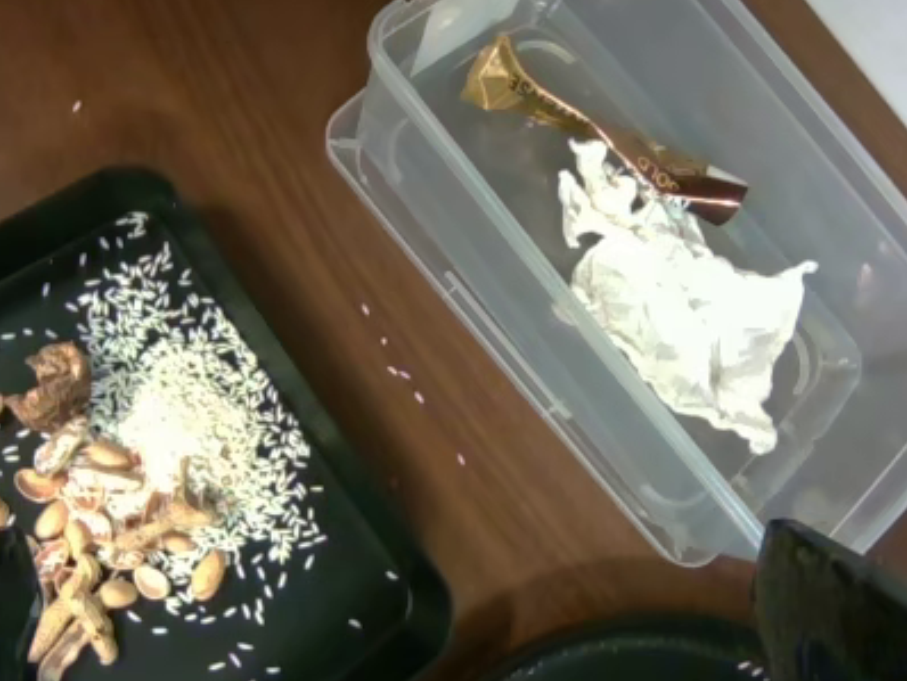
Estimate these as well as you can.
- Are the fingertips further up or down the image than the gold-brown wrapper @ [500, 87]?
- down
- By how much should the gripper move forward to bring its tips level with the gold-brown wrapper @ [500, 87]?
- 36.5 cm
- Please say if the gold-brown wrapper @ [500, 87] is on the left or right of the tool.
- right
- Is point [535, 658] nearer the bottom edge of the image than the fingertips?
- yes
